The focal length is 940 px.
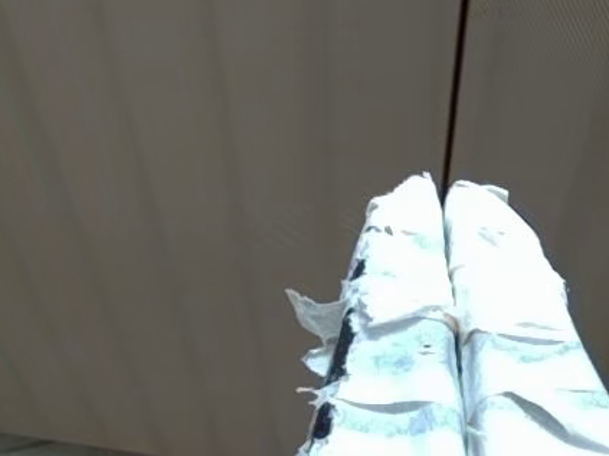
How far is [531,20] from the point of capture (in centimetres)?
35.6

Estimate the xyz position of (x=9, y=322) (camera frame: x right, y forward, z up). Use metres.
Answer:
(-0.194, 0.639, -0.064)

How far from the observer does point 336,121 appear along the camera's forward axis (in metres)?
0.42

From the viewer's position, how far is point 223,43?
1.303 feet

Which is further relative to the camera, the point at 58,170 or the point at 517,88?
the point at 58,170

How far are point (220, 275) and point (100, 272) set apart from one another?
7.7 centimetres

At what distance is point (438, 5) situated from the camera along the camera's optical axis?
35.8 cm

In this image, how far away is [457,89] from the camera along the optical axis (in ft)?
1.29

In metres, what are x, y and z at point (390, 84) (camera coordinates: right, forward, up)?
(0.036, 0.396, 0.059)

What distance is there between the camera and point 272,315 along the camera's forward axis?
566mm

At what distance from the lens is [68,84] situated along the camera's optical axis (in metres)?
0.44

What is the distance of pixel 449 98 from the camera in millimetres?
395

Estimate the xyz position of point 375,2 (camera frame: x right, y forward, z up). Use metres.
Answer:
(0.027, 0.363, 0.085)

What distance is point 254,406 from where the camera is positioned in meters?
0.67

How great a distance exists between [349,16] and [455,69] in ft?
0.16

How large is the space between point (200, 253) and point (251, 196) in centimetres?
6.6

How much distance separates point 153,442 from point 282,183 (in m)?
0.37

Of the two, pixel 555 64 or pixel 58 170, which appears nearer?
pixel 555 64

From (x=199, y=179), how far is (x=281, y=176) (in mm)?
43

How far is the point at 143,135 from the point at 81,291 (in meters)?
0.16
